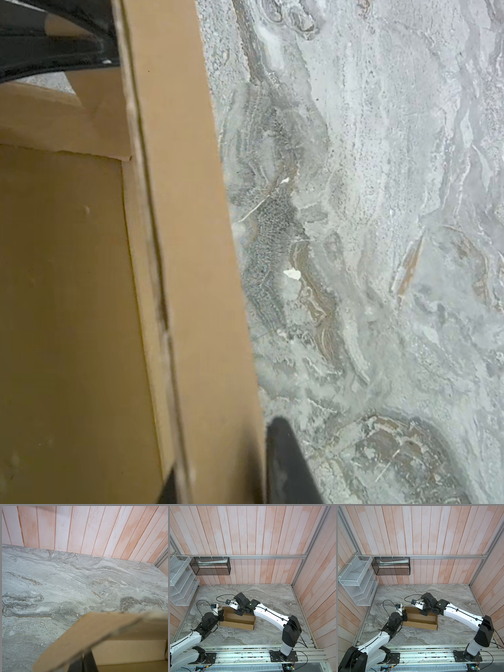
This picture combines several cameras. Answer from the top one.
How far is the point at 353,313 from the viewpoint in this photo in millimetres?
329

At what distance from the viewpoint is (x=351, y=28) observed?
13.78 inches

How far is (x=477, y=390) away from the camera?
357 millimetres

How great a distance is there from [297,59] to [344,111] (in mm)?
52

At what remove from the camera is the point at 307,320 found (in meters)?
0.32

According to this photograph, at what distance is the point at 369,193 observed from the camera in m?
0.34

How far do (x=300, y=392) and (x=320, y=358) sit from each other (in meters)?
0.03

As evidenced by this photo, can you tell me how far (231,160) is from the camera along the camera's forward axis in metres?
0.31

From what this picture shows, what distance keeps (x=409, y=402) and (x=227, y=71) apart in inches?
10.17

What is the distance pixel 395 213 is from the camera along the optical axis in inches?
13.67

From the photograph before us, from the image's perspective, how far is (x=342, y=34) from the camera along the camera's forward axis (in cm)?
34.6

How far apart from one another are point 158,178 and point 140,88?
0.049ft

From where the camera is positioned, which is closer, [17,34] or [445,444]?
[17,34]

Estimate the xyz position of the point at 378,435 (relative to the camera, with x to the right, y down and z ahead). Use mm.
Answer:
(86, 115, 328)

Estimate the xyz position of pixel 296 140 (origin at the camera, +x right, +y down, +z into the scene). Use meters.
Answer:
(0.032, -0.078, 0.325)

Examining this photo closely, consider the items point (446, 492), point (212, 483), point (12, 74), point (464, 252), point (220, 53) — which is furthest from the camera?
point (464, 252)

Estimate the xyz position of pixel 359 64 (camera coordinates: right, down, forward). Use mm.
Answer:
(86, -144, 349)

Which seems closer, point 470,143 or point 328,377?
point 328,377

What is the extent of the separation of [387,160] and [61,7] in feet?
0.92

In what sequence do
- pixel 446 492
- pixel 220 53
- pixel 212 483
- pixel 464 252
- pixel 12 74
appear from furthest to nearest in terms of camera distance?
pixel 464 252 → pixel 446 492 → pixel 220 53 → pixel 12 74 → pixel 212 483

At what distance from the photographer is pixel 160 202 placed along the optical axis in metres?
0.07

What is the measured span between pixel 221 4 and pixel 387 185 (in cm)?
18.1

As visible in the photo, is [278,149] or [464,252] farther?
[464,252]
